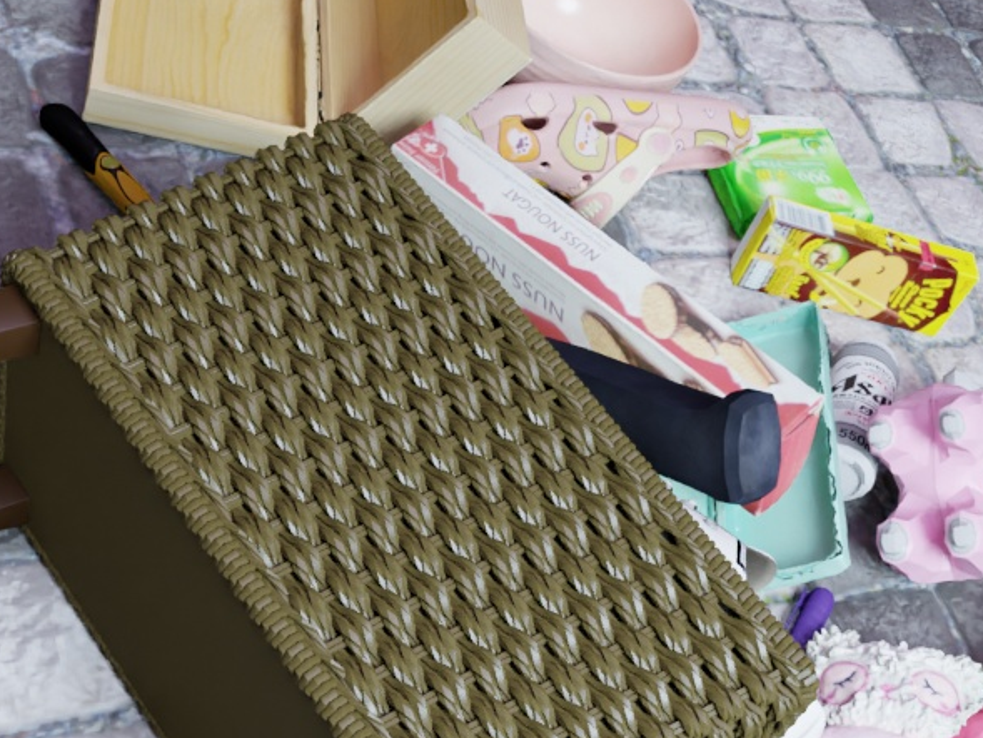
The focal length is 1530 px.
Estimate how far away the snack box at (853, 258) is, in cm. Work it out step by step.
Edge pixels: (743, 237), (966, 296)
True size across the line of sight ≈ 14.8 cm
Size in the image = √((966 - 743)² + (296 - 237)²) = 231 px
Depth = focal length × true size / size in the image = 1530 × 14.8 / 231 = 98.0 cm
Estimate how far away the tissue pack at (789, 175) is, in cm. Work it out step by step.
Edge pixels: (707, 177), (852, 177)
True size across the line of sight ≈ 9.8 cm
Size in the image = 852 - 707 = 145 px
Depth = focal length × true size / size in the image = 1530 × 9.8 / 145 = 103.4 cm
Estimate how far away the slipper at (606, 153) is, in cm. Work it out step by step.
Edge pixels: (458, 119), (748, 143)
True size across the line of sight ≈ 17.7 cm
Size in the image = √((748 - 458)² + (143 - 119)²) = 291 px
Depth = focal length × true size / size in the image = 1530 × 17.7 / 291 = 93.1 cm
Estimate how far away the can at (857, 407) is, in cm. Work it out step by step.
Edge pixels: (855, 342), (864, 497)
True size across the line of sight ≈ 9.1 cm
Size in the image = √((864 - 855)² + (497 - 342)²) = 155 px
Depth = focal length × true size / size in the image = 1530 × 9.1 / 155 = 89.8 cm
